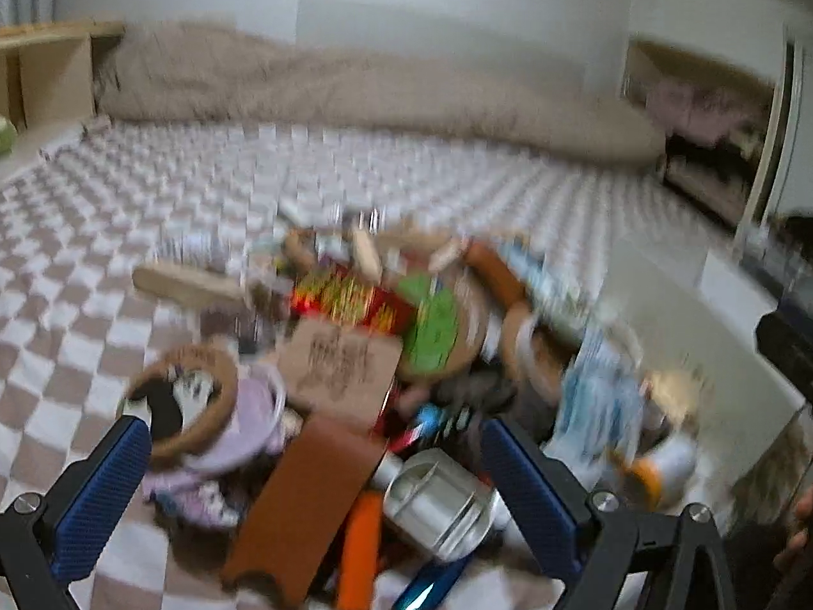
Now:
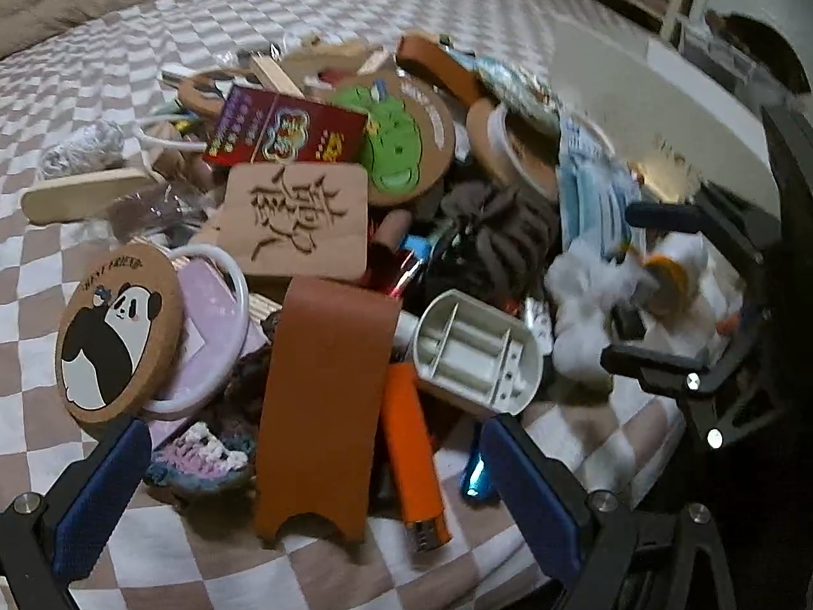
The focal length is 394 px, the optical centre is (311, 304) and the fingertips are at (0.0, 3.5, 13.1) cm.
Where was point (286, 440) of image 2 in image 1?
[269, 518]
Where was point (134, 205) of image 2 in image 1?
[223, 316]
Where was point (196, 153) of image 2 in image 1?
[282, 296]
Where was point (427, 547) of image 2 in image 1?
out of view
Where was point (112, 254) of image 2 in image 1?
[194, 345]
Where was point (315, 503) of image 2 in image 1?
[272, 568]
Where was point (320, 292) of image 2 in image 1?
[333, 430]
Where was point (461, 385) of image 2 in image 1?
[418, 523]
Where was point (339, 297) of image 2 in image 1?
[346, 438]
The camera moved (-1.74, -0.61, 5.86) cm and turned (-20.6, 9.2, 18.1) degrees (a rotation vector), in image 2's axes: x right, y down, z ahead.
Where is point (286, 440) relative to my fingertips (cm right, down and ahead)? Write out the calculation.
Match in image 1: (269, 518)
Lens distortion: too large to triangulate
Depth by eye ≈ 14.1 cm
Right of the camera ≈ -0.9 cm
Down from the camera ≈ 5.1 cm
From the fingertips = (right, down, depth) - fingertips = (-0.9, 5.1, 14.1) - (0.0, 3.5, 13.1) = (-0.9, 1.6, 1.0) cm
Would closing now pinch that exact spot? no
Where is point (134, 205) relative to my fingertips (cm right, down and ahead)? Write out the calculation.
Match in image 1: (223, 316)
Lens distortion: too large to triangulate
Depth by eye ≈ 20.5 cm
Right of the camera ≈ -10.2 cm
Down from the camera ≈ -5.7 cm
From the fingertips = (right, down, depth) - fingertips = (-10.2, -5.7, 20.5) - (0.0, 3.5, 13.1) = (-10.2, -9.2, 7.4) cm
Would closing now pinch that exact spot? no
